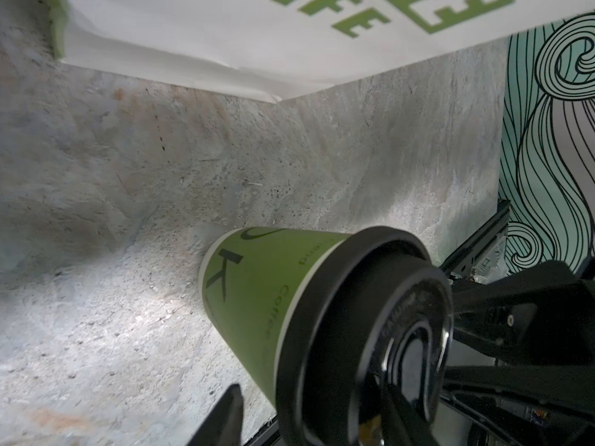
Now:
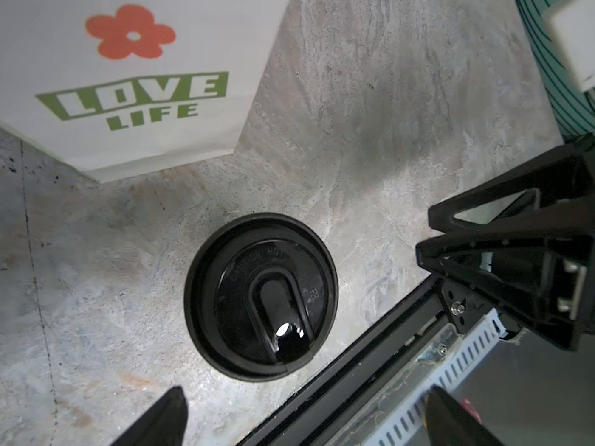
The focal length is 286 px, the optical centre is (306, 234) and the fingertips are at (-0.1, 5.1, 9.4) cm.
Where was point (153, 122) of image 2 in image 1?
[299, 10]
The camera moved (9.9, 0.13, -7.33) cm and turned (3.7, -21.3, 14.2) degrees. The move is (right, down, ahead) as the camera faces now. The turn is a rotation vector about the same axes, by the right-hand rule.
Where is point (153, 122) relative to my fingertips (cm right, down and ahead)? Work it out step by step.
Same point in image 1: (299, 10)
Lens distortion: small
With the camera's turn undone = (299, 10) rotated by (-3.7, 21.3, -14.2) degrees = (353, 29)
Shift in x = 353 − 153 = 200 px
Pixels from centre = 353 − 306 = 47 px
Depth = (focal length × move right − pixels from centre × move ahead) ÷ shift = (286 × 9.9 − 47 × (-7.33)) ÷ 200 = (2831.4 − (-344.51)) ÷ 200 = 3175.91 ÷ 200 = 15.9 cm
Right of the camera ≈ -8.5 cm
Down from the camera ≈ -5.9 cm
Offset = (right, down, depth) − fingertips = (-8.5, -5.9, 15.9) − (-0.1, 5.1, 9.4) = (-8.4, -11.0, 6.5) cm
Would the fingertips close on that exact spot? no
